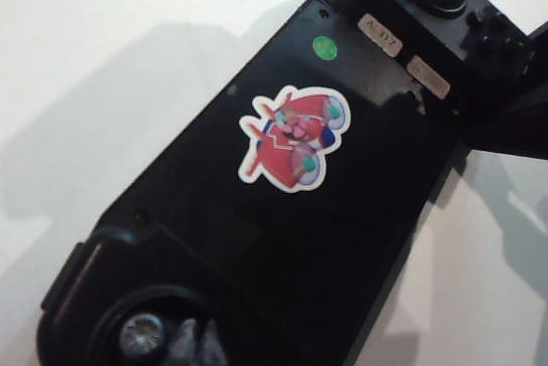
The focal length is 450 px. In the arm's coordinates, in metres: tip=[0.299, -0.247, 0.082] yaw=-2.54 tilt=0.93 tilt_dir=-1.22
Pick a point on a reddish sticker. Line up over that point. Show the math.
Reddish sticker: pixel (299, 128)
Going straight down, the gripper lands at: (155, 342)
Gap right in the picture: about 0.036 m
Gap up in the picture: about 0.065 m
Picture right, in the arm's axes = (cos(yaw), sin(yaw)) = (cos(-2.54), sin(-2.54)) = (-0.824, -0.566)
Picture up, in the arm's axes = (-sin(yaw), cos(yaw)) = (0.566, -0.824)
Move = gap right * picture right + gap up * picture up = 0.036 * (-0.824, -0.566) + 0.065 * (0.566, -0.824) = (0.007, -0.074) m
New position = tip + move = (0.299, -0.247) + (0.007, -0.074) = (0.306, -0.321) m
Distance to move = sqrt(0.007^2 + (-0.074)^2) = 0.074 m
Already lined up (within 0.02 m)? 0.074 >= 0.02, so no
